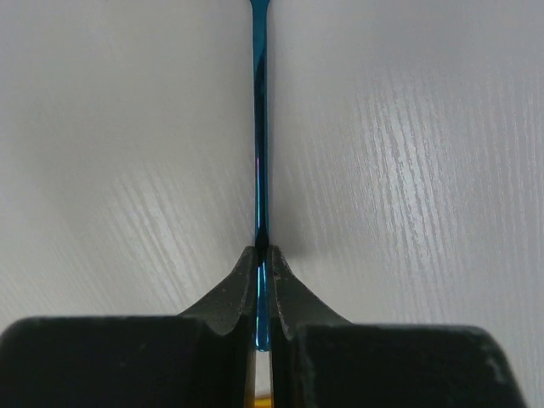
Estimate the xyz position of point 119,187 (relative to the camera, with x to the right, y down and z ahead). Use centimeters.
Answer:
(-6.7, -0.9, 14.5)

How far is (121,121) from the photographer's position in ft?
0.440

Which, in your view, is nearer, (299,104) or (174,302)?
(299,104)

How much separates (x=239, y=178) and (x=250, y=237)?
0.028 m

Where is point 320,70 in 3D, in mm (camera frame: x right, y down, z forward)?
(18, -49, 121)

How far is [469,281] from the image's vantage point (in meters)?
0.146

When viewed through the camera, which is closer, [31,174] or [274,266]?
[274,266]

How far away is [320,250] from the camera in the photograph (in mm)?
147

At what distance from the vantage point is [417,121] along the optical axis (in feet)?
0.407

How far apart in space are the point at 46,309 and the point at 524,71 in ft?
0.787

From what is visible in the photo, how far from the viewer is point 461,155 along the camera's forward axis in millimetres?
127

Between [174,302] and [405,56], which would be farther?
[174,302]

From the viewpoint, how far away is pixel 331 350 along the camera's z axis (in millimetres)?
32

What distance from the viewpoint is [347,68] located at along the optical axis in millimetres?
120

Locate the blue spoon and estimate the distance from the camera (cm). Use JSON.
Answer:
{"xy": [259, 127], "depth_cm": 12.9}

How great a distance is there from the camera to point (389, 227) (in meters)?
0.140

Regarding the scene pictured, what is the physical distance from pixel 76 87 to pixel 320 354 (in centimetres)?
14.3

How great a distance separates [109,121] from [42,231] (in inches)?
2.67
